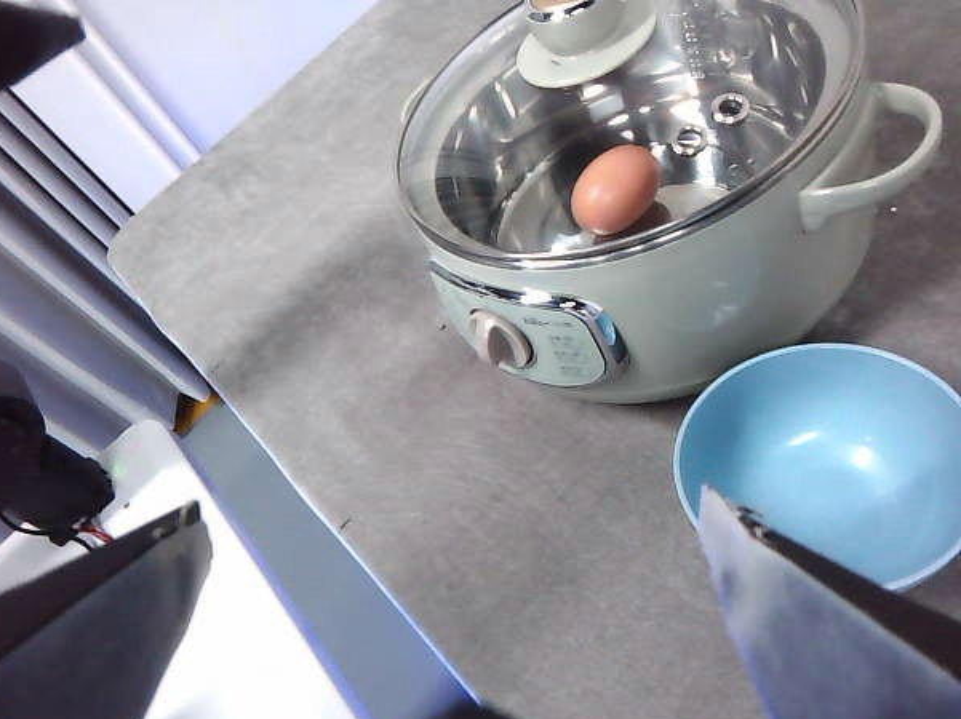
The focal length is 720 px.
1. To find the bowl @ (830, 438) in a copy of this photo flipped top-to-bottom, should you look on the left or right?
Right
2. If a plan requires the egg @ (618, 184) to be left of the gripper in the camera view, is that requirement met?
No
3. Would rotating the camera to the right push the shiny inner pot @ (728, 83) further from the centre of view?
No
